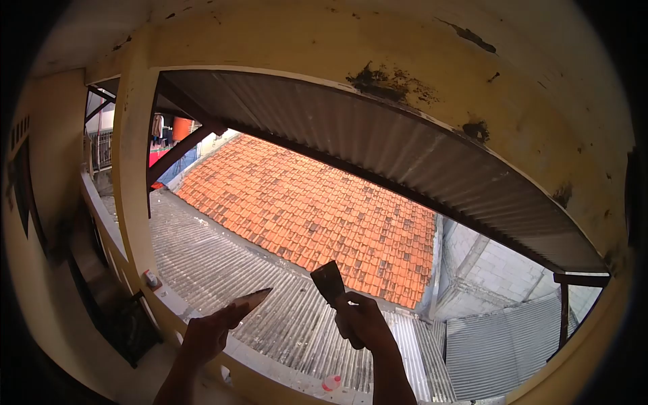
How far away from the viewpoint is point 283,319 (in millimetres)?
2369

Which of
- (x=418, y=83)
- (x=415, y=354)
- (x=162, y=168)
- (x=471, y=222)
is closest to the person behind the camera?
(x=418, y=83)

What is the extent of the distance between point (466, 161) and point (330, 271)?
0.598m

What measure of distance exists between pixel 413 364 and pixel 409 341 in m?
0.452

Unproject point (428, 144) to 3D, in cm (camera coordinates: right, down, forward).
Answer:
(37.6, -20.1, 65.9)

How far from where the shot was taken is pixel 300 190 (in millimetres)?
4953

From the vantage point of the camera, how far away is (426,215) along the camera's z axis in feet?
16.805

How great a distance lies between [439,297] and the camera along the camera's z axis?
354.0 cm

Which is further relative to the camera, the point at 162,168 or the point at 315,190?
the point at 315,190

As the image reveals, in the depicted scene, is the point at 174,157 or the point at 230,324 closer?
the point at 230,324

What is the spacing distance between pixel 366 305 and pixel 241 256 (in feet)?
11.072

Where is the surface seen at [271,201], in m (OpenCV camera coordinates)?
(-1.148, 0.017, 4.618)

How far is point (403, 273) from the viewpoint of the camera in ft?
12.683

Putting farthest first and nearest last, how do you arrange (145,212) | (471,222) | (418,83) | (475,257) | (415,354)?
(475,257) > (415,354) > (471,222) > (145,212) > (418,83)

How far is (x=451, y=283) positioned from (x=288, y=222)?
3703 millimetres

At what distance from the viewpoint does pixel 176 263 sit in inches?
89.99

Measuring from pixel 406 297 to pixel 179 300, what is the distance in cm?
369.4

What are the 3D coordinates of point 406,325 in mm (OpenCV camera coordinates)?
(1416, 2103, 2857)

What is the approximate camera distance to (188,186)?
4377 mm

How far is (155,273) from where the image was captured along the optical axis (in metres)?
0.996

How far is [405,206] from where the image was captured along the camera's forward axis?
17.011 ft

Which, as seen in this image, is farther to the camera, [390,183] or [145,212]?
[390,183]

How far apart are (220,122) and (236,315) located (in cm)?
131.9
